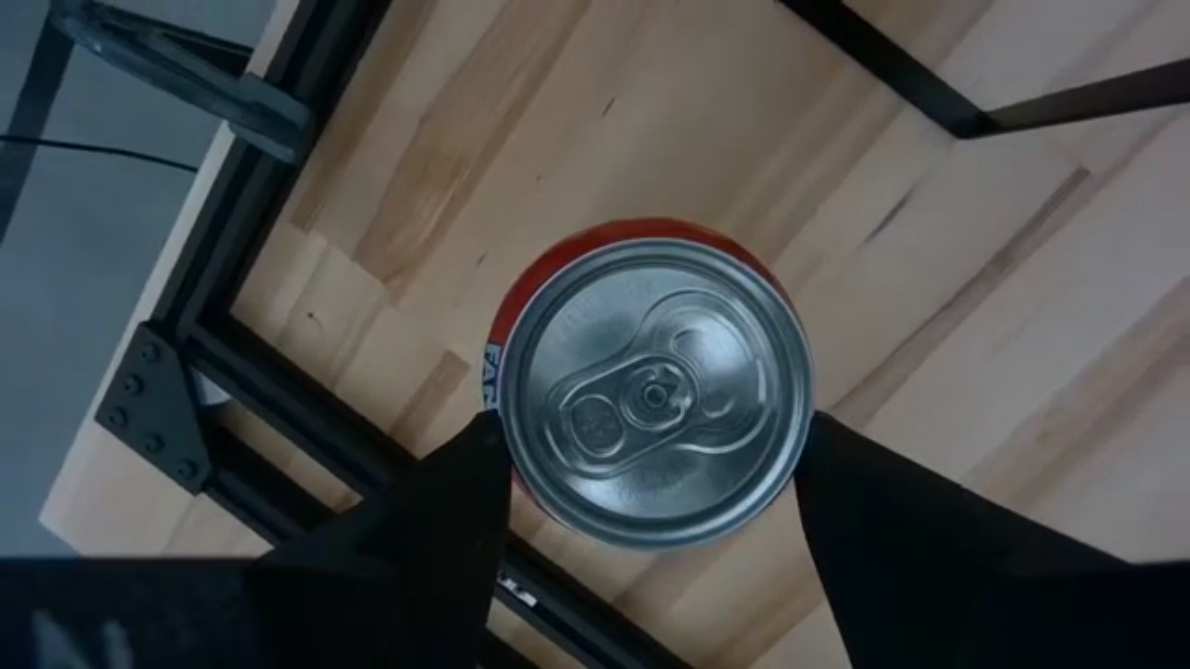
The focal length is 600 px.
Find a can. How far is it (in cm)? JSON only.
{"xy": [651, 372], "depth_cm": 10.4}
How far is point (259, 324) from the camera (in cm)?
27.6
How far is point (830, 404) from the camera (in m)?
0.239
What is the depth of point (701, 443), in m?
0.103
